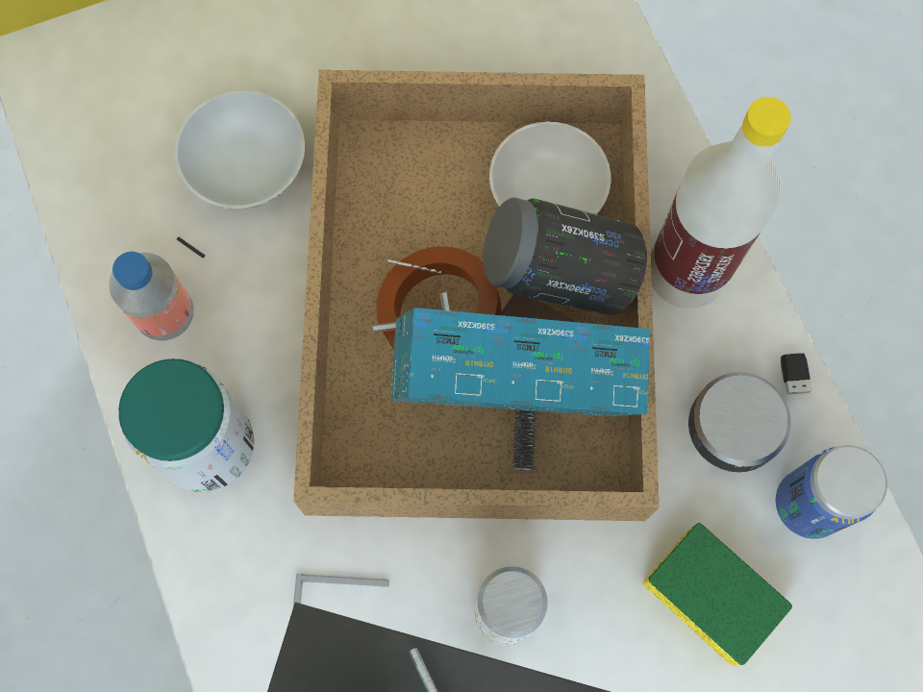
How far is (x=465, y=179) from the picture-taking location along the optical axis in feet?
3.66

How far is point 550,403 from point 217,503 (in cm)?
32.0

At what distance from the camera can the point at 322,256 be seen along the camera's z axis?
1016 mm

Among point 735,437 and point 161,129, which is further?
point 161,129

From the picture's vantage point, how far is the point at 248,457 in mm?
1022

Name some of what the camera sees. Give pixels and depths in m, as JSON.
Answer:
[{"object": "bottle", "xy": [151, 295], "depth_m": 0.986}, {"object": "jar", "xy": [831, 491], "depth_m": 0.913}]

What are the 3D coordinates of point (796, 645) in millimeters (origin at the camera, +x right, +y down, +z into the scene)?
(286, 256, 991)

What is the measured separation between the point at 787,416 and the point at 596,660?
269 mm

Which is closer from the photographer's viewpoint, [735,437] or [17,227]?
[735,437]

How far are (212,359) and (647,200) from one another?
420 mm

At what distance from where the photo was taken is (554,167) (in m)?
1.11

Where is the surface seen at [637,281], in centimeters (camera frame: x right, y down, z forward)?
(15.0, -5.5, 98.8)

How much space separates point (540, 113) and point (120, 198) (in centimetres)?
41.1

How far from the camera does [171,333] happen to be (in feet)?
3.48

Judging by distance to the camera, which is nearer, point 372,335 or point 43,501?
point 372,335

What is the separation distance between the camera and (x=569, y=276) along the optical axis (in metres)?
0.97

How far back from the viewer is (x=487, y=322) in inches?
35.92

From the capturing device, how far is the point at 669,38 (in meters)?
1.90
